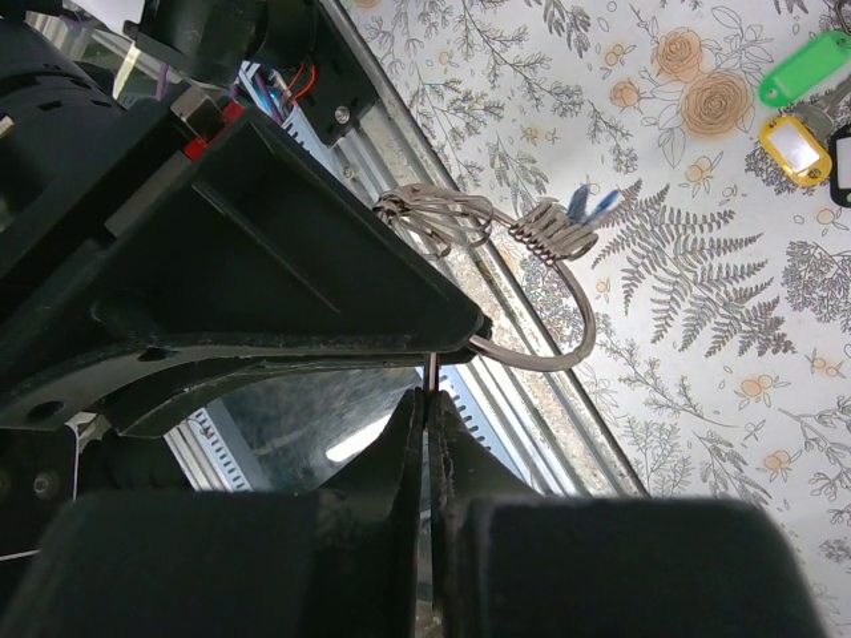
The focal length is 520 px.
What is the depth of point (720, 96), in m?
0.331
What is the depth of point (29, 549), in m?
0.163
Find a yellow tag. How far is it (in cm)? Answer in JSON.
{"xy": [787, 140], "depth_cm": 31.6}
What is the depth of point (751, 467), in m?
0.379
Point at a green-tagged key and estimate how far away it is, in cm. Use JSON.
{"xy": [826, 53], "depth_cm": 29.8}
